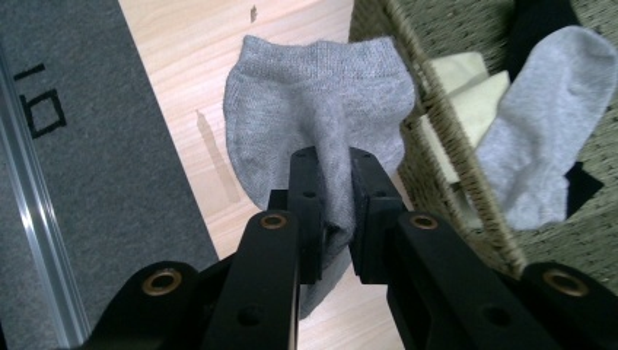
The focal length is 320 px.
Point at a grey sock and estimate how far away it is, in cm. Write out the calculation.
Pixel: (557, 98)
Endpoints: (499, 108), (583, 141)
Size in the image = √((583 − 499)² + (141 − 108)²) = 90 px
Physical size ≈ 6.6 cm
Distance from the camera = focal length × physical size ÷ size in the image = 320 × 6.6 ÷ 90 = 23.5 cm
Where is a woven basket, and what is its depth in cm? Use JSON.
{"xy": [443, 28], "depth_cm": 27.8}
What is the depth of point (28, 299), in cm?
91.0
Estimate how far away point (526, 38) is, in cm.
25.2
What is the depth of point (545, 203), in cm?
20.5
